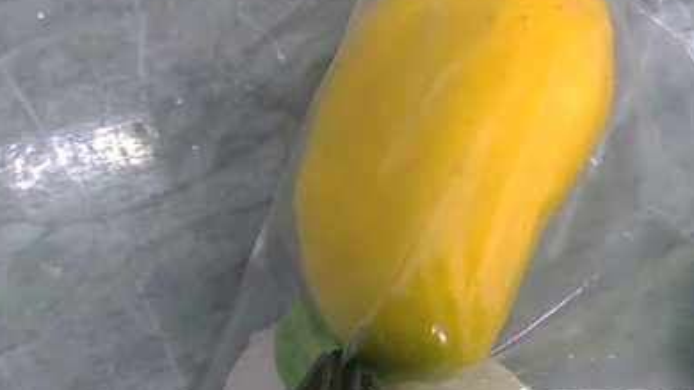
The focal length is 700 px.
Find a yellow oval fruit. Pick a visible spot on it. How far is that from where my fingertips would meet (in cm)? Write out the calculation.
Where the fingertips would meet: at (347, 374), depth ≈ 14.9 cm
Yellow oval fruit: at (461, 109), depth ≈ 13.8 cm
Ahead = object depth - fingertip depth = 13.8 - 14.9 = -1.1 cm
Right of the fingertips ≈ 2.3 cm
Down from the fingertips ≈ -5.4 cm
Total distance = √(ahead² + right² + down²) = √((-1.1)² + 2.3² + (-5.4)²) = 6.0 cm
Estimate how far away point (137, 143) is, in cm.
19.1
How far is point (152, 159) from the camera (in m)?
0.192
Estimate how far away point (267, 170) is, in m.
0.200
